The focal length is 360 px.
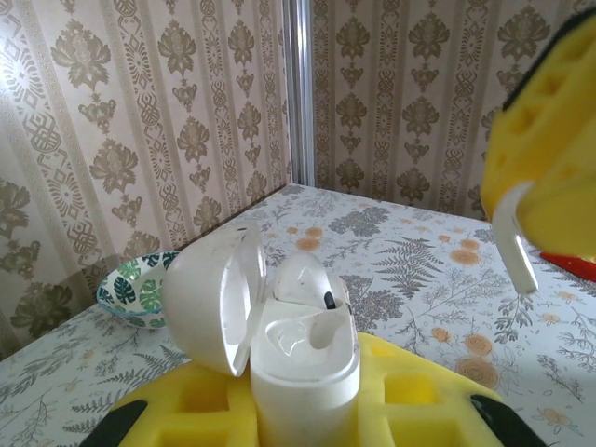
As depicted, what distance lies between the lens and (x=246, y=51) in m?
0.643

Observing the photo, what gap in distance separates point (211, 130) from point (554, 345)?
1.842 ft

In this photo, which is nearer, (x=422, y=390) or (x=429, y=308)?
(x=422, y=390)

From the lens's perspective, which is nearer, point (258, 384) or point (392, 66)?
point (258, 384)

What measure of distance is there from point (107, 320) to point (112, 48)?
338 mm

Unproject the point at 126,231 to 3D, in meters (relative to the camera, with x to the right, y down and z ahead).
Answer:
(-0.251, 0.010, 0.517)

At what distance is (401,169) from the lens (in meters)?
0.740

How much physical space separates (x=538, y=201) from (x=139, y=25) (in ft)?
1.748

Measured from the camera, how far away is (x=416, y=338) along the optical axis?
0.403 m

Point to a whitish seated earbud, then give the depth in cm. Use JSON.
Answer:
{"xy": [303, 279], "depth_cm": 8.4}

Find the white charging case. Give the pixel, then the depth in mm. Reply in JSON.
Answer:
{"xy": [303, 363], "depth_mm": 63}

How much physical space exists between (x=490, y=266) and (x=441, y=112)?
0.974 feet

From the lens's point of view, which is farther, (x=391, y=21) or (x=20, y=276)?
(x=391, y=21)

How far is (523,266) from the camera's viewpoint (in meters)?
0.099

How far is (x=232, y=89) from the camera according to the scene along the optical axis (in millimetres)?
635

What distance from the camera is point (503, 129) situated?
11.3 centimetres

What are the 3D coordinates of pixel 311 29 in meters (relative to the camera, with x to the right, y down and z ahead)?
(0.020, -0.387, 0.716)

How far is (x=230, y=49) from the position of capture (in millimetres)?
610

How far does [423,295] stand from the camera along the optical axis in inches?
18.33
